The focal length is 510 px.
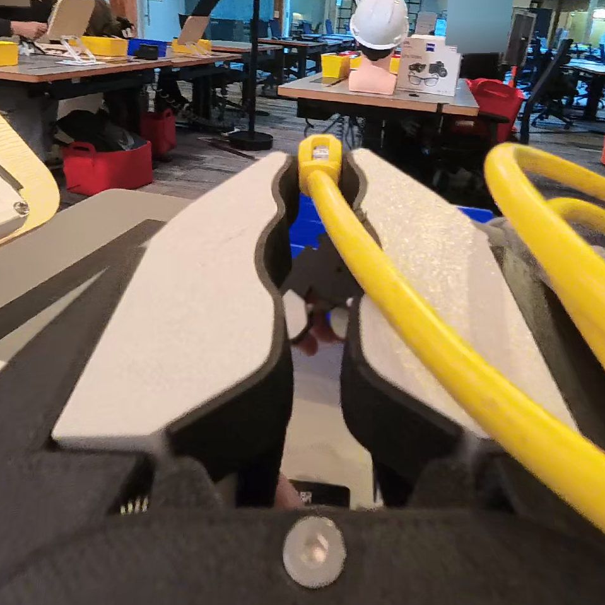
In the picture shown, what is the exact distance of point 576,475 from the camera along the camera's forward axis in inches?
2.17

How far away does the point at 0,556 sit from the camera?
0.195ft

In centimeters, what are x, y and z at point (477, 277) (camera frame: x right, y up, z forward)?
(3.0, 0.5, 8.6)

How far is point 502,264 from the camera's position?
0.288ft

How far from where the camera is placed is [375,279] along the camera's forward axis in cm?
7.9

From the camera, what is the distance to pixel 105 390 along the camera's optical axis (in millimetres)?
73

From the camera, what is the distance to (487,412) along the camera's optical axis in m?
0.062

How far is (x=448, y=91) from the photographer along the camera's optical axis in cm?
191.9

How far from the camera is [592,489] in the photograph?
0.178ft

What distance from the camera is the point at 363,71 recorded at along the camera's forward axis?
1.796 meters

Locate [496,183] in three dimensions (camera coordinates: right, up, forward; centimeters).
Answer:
(3.4, 2.1, 8.5)

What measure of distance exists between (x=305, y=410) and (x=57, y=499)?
436 mm

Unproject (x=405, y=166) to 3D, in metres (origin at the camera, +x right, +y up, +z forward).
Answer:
(0.647, 0.857, 3.002)
